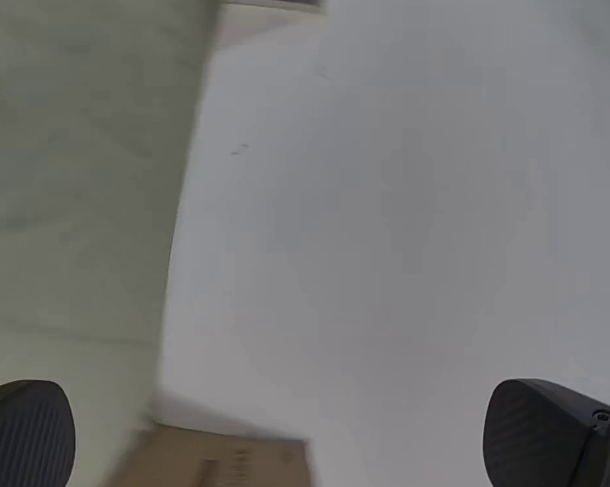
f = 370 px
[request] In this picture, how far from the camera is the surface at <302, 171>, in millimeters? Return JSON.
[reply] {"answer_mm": 1153}
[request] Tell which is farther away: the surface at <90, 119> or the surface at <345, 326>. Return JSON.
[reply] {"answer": "surface at <345, 326>"}
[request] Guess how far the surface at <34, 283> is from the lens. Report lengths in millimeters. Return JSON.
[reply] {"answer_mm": 376}
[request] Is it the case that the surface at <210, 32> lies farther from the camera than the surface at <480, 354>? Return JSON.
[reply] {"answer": false}
